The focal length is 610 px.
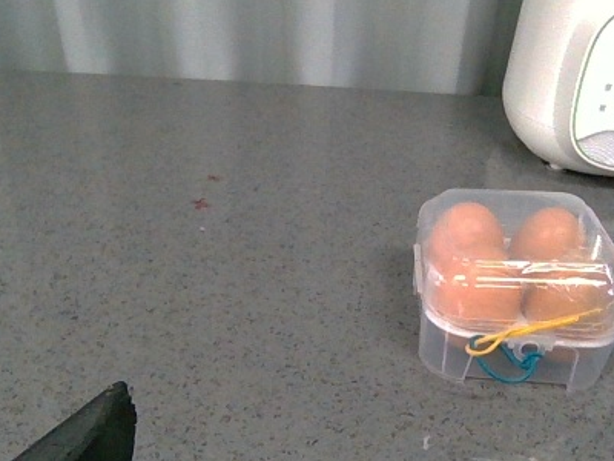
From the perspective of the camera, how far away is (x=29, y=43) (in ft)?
2.485

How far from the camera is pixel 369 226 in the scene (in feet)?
1.446

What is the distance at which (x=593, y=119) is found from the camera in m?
0.480

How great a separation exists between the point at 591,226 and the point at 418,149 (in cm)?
28.4

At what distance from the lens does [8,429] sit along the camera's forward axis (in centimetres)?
26.3

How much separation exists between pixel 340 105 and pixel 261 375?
1.533 feet

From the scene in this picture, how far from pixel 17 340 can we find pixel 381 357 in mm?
188

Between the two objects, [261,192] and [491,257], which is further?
[261,192]

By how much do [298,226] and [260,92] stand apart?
345mm

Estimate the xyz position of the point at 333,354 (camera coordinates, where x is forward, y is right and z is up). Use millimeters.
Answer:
(313, 14, -64)

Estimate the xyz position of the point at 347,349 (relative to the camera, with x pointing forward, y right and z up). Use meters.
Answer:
(0.317, 0.021, -0.062)

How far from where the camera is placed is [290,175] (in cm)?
51.6

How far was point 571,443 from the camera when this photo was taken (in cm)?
26.3

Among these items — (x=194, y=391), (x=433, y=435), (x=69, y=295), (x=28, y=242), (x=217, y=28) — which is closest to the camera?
(x=433, y=435)

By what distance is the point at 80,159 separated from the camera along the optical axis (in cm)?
53.3

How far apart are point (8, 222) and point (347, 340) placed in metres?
0.259

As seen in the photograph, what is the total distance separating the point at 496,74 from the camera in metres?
0.737

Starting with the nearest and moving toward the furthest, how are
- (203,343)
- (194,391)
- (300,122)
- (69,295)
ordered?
(194,391) → (203,343) → (69,295) → (300,122)

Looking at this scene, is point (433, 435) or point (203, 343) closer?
point (433, 435)

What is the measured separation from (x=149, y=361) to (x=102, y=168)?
0.851 feet

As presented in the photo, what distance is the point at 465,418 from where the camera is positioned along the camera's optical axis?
0.901ft

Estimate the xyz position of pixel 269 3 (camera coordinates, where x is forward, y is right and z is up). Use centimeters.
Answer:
(72.3, -4.2, 25.8)

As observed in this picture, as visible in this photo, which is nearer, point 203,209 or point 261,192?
point 203,209
